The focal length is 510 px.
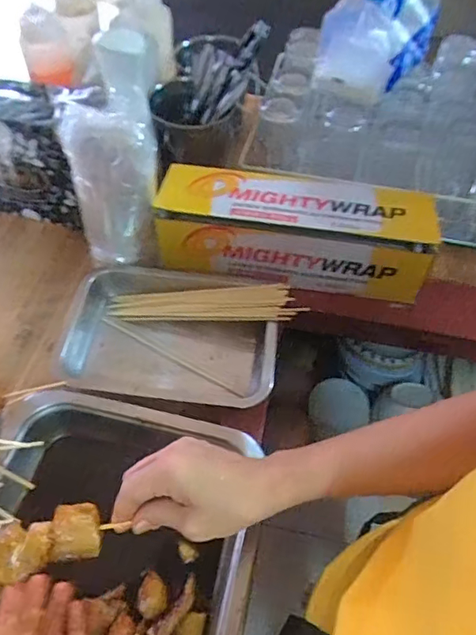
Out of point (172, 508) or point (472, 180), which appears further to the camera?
point (472, 180)

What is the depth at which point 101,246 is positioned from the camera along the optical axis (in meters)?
0.66

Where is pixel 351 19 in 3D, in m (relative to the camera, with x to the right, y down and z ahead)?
(0.148, -0.390, 0.664)

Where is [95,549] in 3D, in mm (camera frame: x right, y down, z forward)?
(-107, 174, 377)

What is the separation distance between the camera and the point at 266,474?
39.0 centimetres

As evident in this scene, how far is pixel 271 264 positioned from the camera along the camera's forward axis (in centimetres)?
68.6

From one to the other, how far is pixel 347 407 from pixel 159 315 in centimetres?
70.4

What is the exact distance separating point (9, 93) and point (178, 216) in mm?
293

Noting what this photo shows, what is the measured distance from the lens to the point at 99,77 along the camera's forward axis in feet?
1.93

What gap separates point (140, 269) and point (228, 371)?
0.591 ft

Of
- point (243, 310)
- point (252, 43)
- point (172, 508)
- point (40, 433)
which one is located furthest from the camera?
point (252, 43)

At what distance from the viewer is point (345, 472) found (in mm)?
392

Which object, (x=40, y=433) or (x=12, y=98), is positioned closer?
(x=40, y=433)

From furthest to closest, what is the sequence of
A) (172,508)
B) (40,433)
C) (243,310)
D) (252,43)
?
(252,43)
(243,310)
(40,433)
(172,508)

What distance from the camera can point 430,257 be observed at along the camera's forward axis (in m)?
0.63

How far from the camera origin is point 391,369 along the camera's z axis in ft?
4.07

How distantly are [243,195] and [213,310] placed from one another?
16.0 cm

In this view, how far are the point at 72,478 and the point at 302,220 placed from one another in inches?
16.07

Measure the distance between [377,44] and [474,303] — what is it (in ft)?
1.22

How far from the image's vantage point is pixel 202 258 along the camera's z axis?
0.69 m

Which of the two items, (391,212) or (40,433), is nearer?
(40,433)

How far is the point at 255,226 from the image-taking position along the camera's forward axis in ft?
2.10

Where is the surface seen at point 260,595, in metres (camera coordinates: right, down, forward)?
(0.051, 0.637, 1.160)
